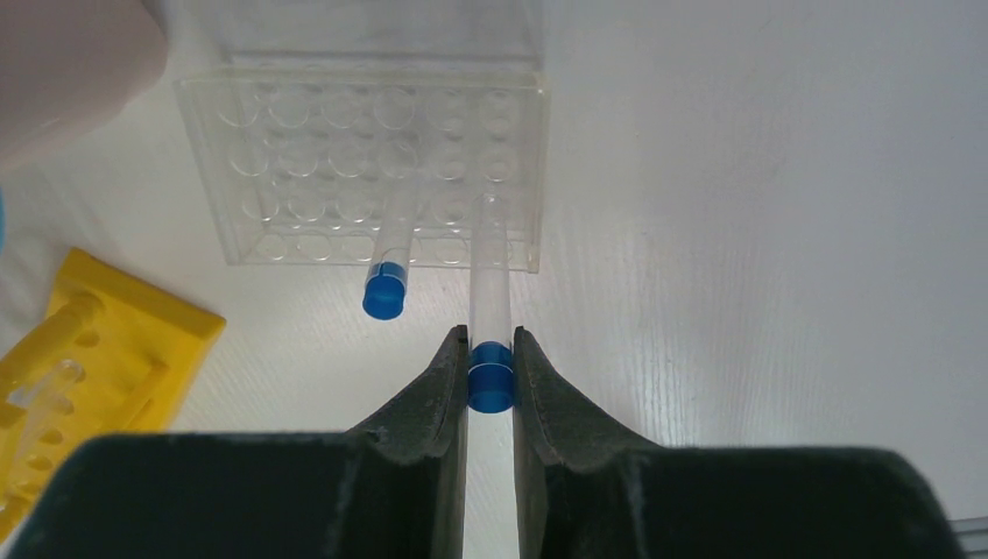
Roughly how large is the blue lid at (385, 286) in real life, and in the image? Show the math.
Actual size ≈ 1.9 cm
Endpoints: (380, 319), (389, 262)
Apparent size = √((389 − 380)² + (319 − 262)²) = 58 px
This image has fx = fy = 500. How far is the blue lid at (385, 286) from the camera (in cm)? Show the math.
Distance from the camera = focal length × actual size ÷ apparent size = 500 × 1.9 ÷ 58 = 16.4 cm
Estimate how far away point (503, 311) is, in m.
0.15
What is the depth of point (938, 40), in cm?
19.8
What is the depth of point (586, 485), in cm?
4.4
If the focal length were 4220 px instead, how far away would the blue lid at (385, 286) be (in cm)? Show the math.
Distance from the camera = focal length × actual size ÷ apparent size = 4220 × 1.9 ÷ 58 = 138.2 cm
